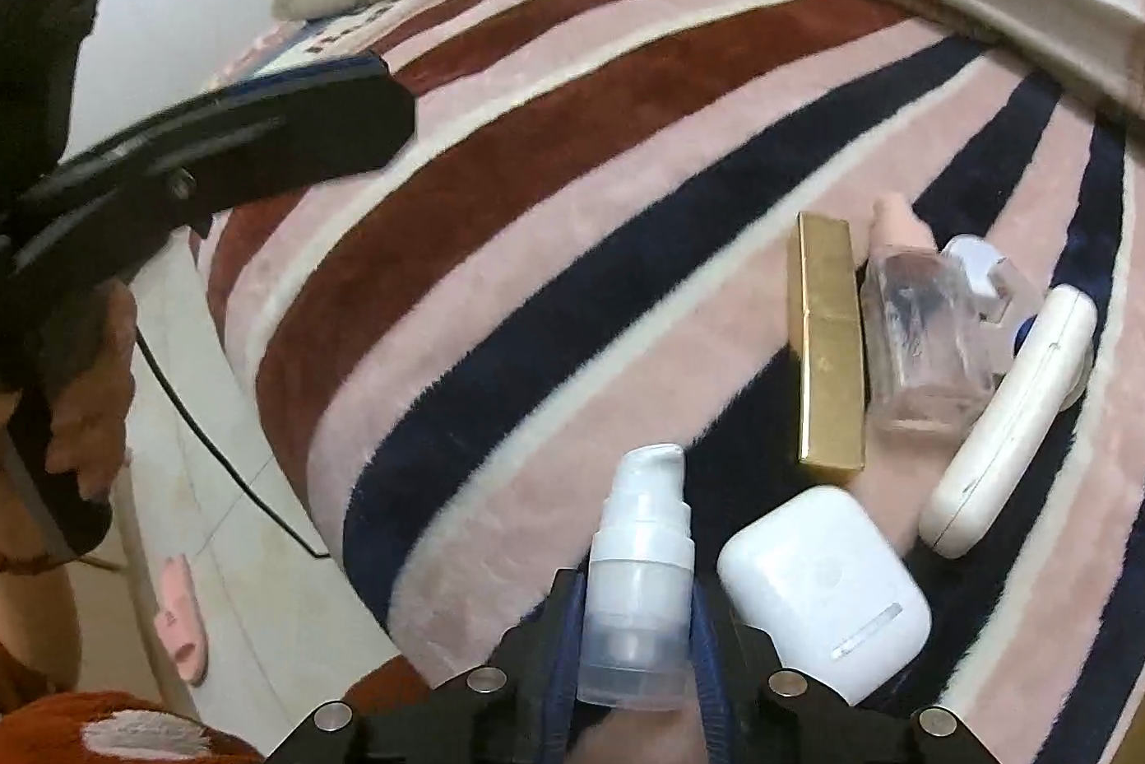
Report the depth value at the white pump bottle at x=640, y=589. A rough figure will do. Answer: 11 cm
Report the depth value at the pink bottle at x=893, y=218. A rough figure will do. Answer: 14 cm
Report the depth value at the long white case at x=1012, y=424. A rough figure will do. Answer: 10 cm
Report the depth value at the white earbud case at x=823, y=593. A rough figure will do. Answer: 10 cm
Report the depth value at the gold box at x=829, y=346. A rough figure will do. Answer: 13 cm
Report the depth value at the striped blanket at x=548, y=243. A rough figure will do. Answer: 16 cm
